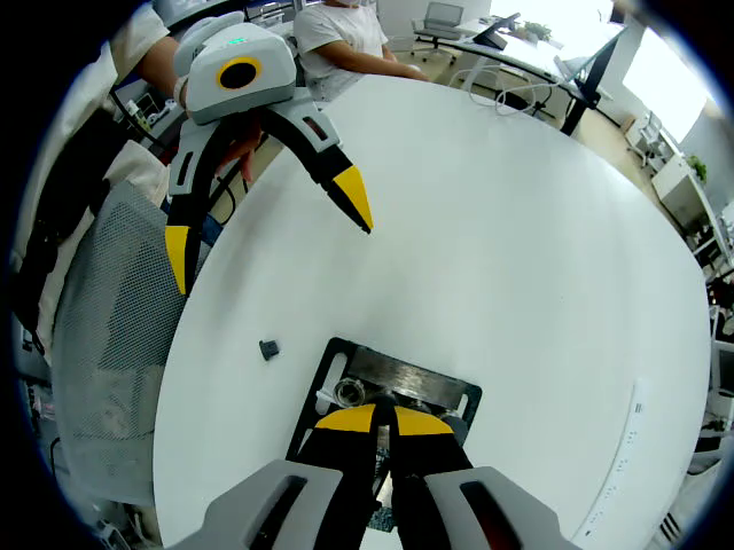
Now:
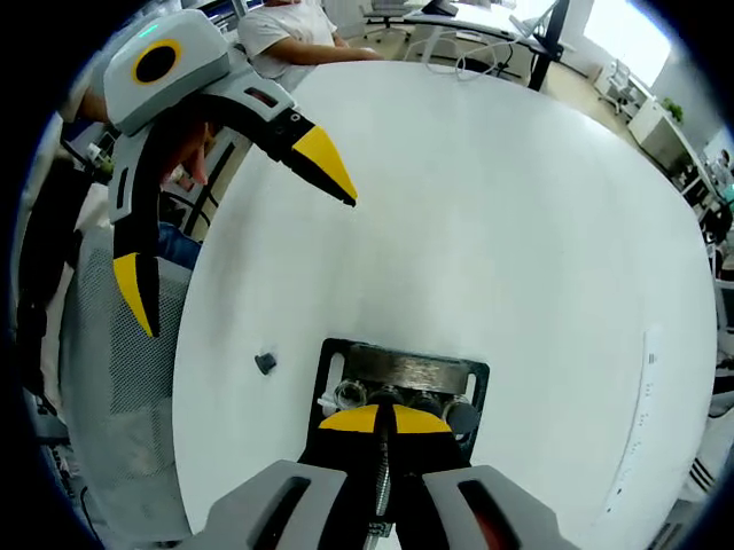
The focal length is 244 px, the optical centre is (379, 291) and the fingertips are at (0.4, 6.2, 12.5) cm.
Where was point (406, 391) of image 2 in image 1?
[403, 398]
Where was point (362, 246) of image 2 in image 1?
[376, 258]
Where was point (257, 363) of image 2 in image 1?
[261, 348]
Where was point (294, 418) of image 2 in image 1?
[287, 406]
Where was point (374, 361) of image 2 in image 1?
[377, 364]
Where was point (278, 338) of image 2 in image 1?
[282, 329]
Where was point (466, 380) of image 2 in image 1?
[459, 398]
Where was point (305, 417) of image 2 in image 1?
[299, 406]
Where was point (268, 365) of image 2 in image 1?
[271, 352]
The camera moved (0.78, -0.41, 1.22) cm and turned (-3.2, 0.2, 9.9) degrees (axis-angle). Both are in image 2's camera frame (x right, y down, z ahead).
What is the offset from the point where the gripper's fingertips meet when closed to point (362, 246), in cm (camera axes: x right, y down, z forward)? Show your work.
Same point in image 1: (376, 258)
Lens distortion: small
Corrected for the turn = (376, 258) rotated by (3.2, -0.2, -9.9) degrees = (368, 245)
Disparity in x = 368 - 362 = 6 px, too small to triangulate
Depth: about 21.6 cm
Right of the camera = (x - centre x) * depth / focal length = (362 - 379) * 21.6 / 244 = -1.5 cm
Down from the camera = (y - centre y) * depth / focal length = (246 - 291) * 21.6 / 244 = -4.0 cm
From the fingertips = (right, down, depth) - fingertips = (-1.5, -4.0, 21.6) - (0.4, 6.2, 12.5) = (-1.9, -10.2, 9.1) cm
Is that point where the fingertips would close? no
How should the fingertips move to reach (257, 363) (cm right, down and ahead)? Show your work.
Same point in image 1: (261, 348)
Lens distortion: too large to triangulate
Depth: about 18.3 cm
Right of the camera: about -10.4 cm
Down from the camera: about 6.2 cm
From the fingertips = (right, down, depth) - fingertips = (-10.4, 6.2, 18.3) - (0.4, 6.2, 12.5) = (-10.8, 0.0, 5.8) cm
Is that point where the fingertips would close? no
